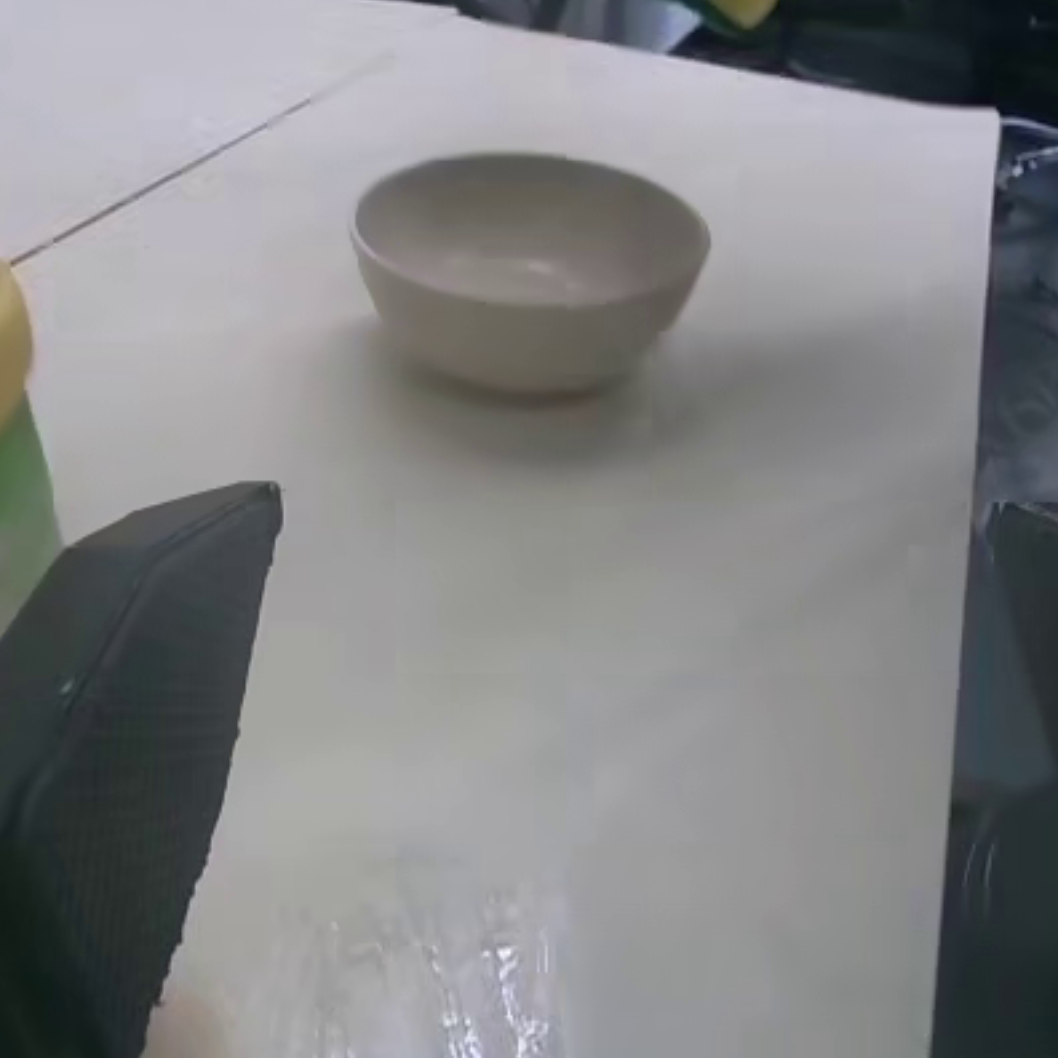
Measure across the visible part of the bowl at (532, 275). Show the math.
Physical size ≈ 11.1 cm
Edge pixels: (364, 275), (698, 275)
Size in the image = 698 - 364 = 334 px
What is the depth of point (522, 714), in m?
0.27
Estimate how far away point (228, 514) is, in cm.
8.9
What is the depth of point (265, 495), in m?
0.10
